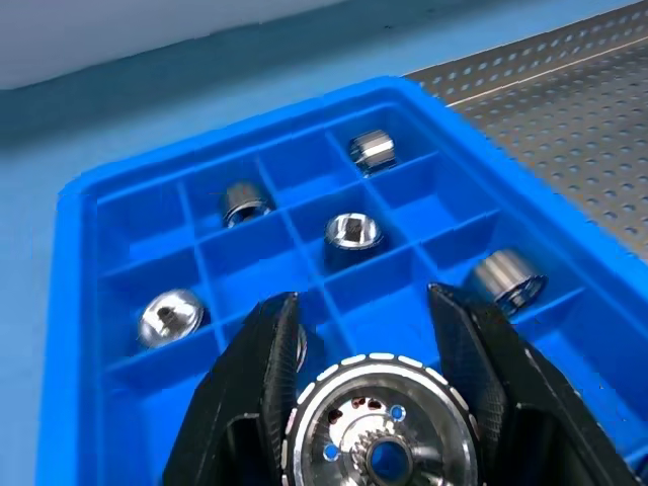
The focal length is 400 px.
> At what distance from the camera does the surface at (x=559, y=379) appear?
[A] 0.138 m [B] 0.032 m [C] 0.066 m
C
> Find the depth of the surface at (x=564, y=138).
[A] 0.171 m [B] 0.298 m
B
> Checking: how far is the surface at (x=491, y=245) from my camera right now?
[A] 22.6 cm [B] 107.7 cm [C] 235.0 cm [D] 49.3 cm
A
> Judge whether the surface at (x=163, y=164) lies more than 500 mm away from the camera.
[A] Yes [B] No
B
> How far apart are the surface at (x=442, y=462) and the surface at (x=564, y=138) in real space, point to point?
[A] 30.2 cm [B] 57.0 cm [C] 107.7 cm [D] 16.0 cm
A
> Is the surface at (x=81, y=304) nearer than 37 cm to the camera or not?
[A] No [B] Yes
B
